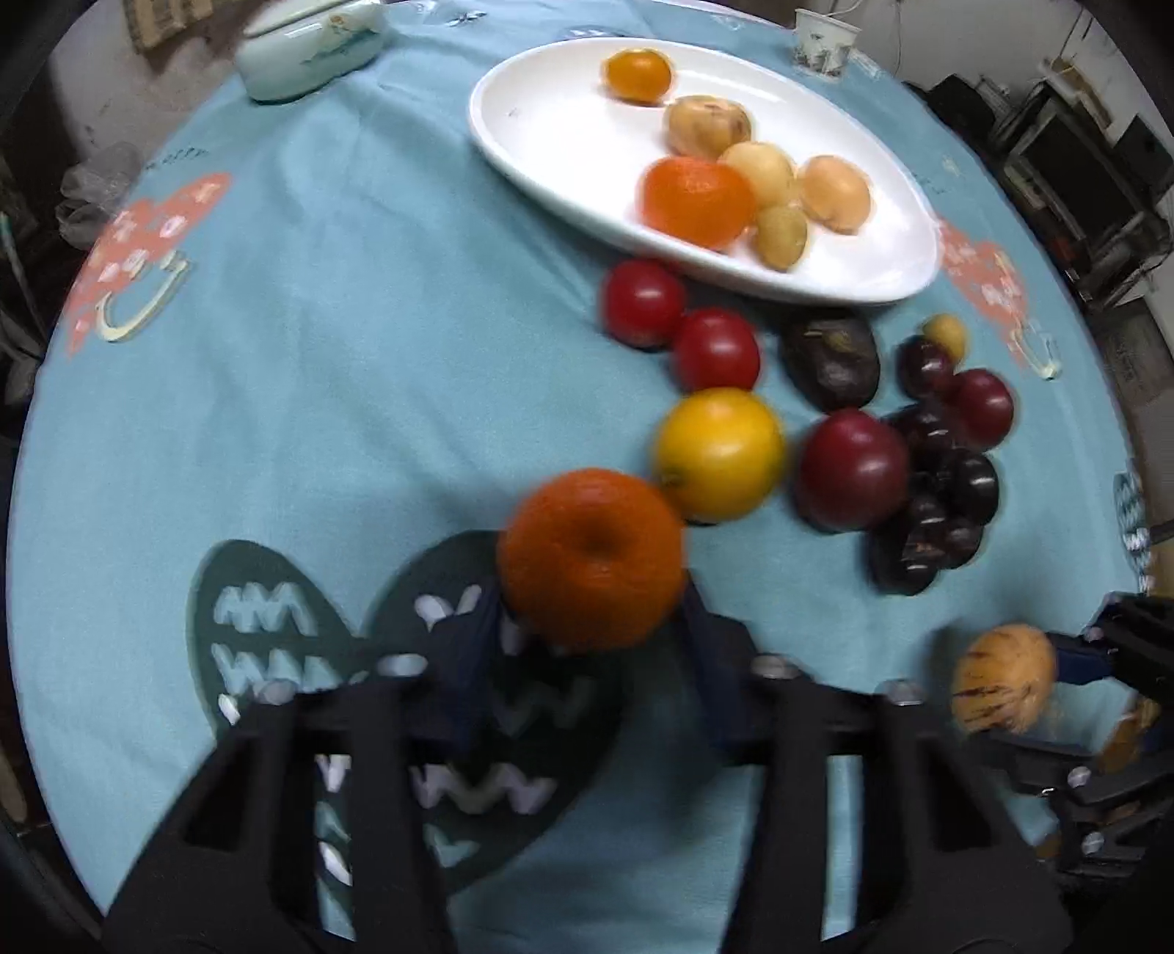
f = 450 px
To touch the pale round fruit @ <833, 190> and then the small orange fruit @ <593, 551>, should the gripper travel to the right or left? left
If you flipped this picture across its vertical axis, on which side of the pale round fruit @ <833, 190> would the small orange tomato @ <621, 78> be: right or left? right
Suppose a radar at the camera lens pinged once. Would the echo off the small orange fruit @ <593, 551> arrive before the echo off the pale round fruit @ <833, 190>? yes
